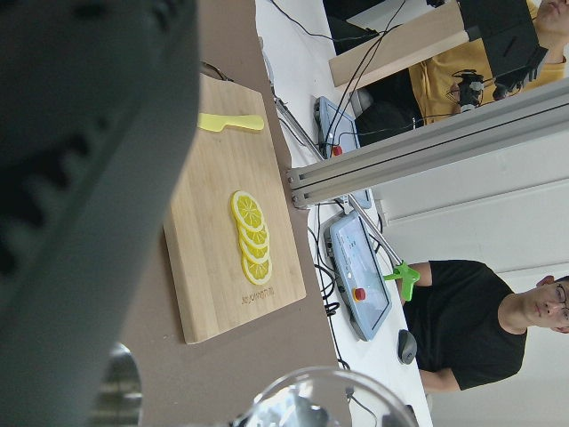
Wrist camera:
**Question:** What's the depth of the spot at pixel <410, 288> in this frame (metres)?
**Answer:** 1.188 m, roughly.

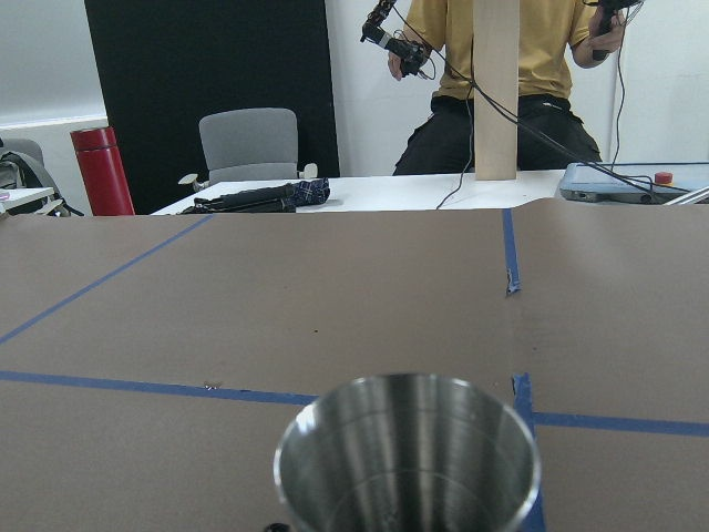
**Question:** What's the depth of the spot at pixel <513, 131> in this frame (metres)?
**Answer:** 1.157 m, roughly.

